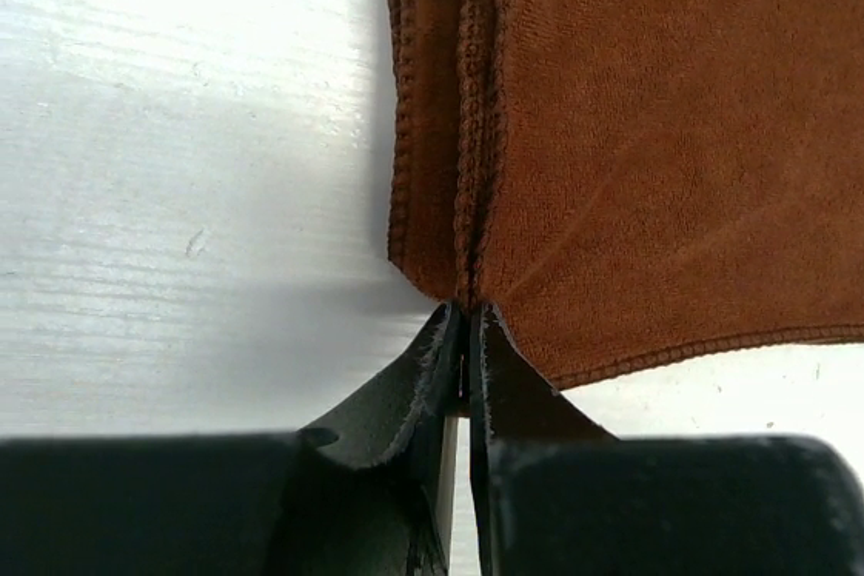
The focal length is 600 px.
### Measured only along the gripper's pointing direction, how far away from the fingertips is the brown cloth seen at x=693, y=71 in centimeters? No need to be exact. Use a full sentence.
The forward distance from the fingertips along the approach axis to the brown cloth seen at x=693, y=71 is 8 cm.

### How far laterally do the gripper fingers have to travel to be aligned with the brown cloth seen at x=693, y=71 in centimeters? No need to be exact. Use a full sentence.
Taken left-right from the claw, the brown cloth seen at x=693, y=71 is located 7 cm right.

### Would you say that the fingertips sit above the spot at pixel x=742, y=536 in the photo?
Yes.

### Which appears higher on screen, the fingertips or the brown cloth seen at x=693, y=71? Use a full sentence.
In the photo, the brown cloth seen at x=693, y=71 appears higher than the fingertips.

